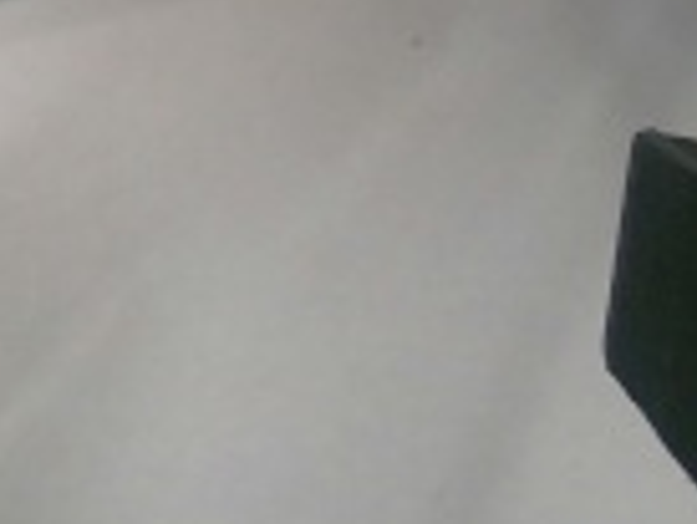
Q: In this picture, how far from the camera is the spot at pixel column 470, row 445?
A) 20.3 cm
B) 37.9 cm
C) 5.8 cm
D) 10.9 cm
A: A)
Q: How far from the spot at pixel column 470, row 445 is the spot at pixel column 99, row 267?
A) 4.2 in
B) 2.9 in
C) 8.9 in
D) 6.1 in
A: B)
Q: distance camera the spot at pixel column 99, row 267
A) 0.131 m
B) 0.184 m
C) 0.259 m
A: B)
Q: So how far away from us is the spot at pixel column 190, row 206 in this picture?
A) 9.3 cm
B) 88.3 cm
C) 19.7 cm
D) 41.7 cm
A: C)
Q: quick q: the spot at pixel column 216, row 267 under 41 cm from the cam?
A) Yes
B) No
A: A)
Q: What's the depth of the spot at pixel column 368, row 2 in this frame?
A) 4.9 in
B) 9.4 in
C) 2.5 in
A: B)
